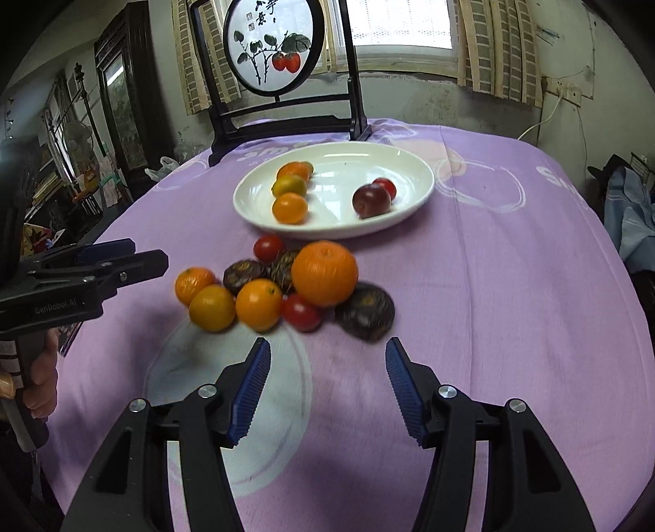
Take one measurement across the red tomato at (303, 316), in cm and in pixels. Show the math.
Physical span ≈ 3.1 cm
Endpoints: (283, 302), (317, 326)
Apparent span = sqrt((317 - 283)^2 + (326 - 302)^2) = 42 px
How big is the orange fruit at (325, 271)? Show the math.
Physical span ≈ 4.4 cm
Endpoints: (310, 303), (339, 244)
Apparent span = sqrt((339 - 310)^2 + (303 - 244)^2) = 66 px
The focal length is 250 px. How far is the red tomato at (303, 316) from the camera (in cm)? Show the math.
Distance = focal length * physical span / apparent span = 250 * 3.1 / 42 = 18.5 cm
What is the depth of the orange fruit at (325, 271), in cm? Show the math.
Distance = focal length * physical span / apparent span = 250 * 4.4 / 66 = 16.7 cm
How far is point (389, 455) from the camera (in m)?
0.12
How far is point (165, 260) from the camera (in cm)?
14.5
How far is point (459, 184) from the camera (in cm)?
29.5
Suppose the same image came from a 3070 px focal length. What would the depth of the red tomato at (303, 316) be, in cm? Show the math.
Distance = focal length * physical span / apparent span = 3070 * 3.1 / 42 = 226.6 cm
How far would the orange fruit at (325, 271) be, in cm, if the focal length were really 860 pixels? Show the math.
Distance = focal length * physical span / apparent span = 860 * 4.4 / 66 = 57.3 cm
